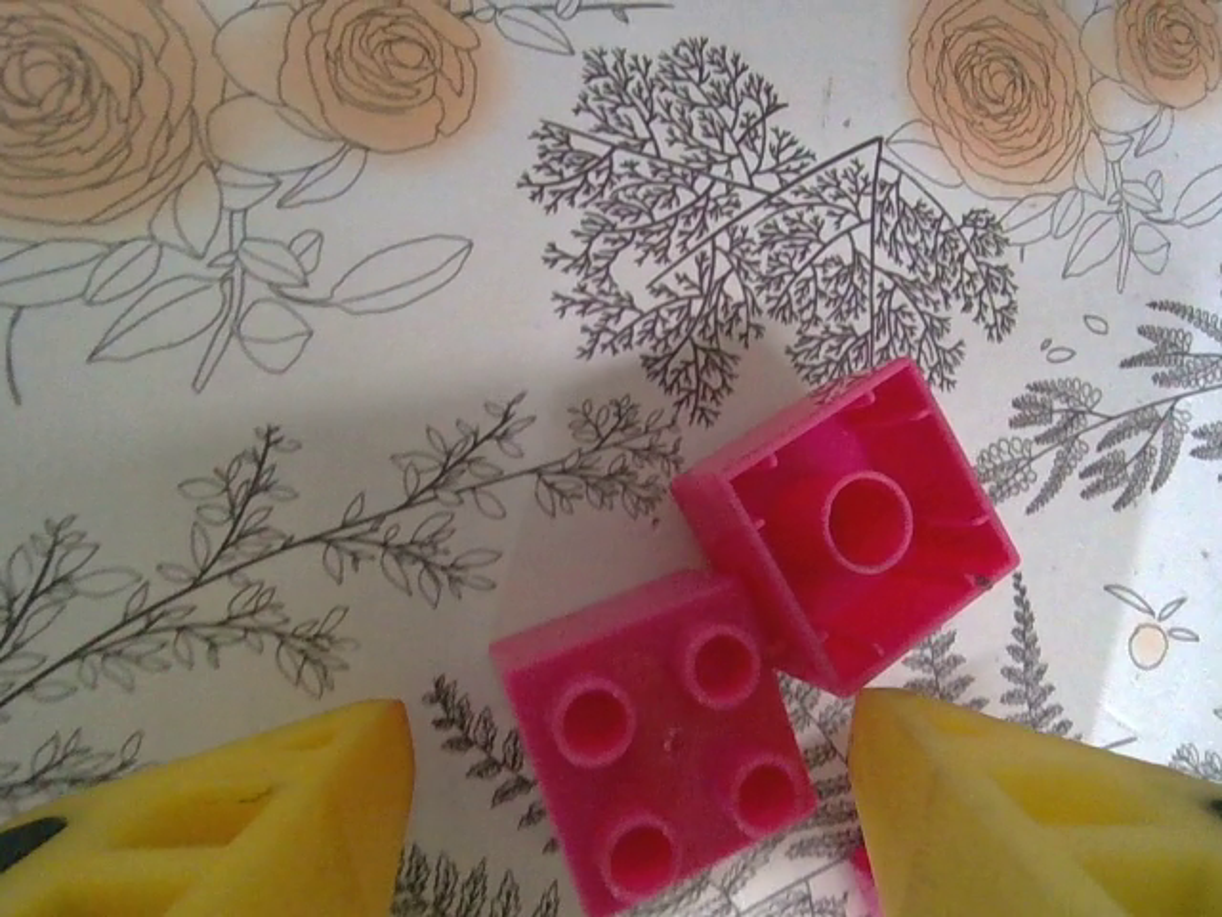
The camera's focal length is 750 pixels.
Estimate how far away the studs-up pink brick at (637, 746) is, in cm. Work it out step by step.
Physical size ~ 3.0 cm
Endpoints: (539, 782), (779, 695)
Size in pixels = sqrt((779 - 539)**2 + (782 - 695)**2) = 255 px
Depth = focal length * physical size / size in pixels = 750 * 3.0 / 255 = 8.8 cm
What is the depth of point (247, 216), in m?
0.098
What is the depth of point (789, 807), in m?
0.087
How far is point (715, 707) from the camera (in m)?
0.084
